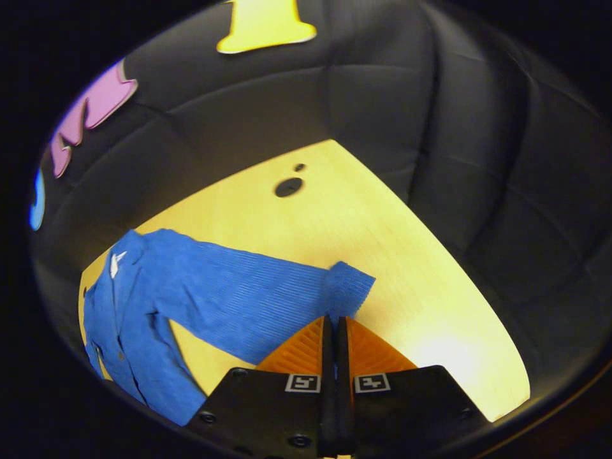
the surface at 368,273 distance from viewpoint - 20 centimetres
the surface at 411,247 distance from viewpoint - 21 centimetres
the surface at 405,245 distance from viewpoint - 21 centimetres
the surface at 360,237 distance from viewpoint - 24 centimetres
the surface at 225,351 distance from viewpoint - 17 centimetres
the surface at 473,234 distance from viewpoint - 51 centimetres
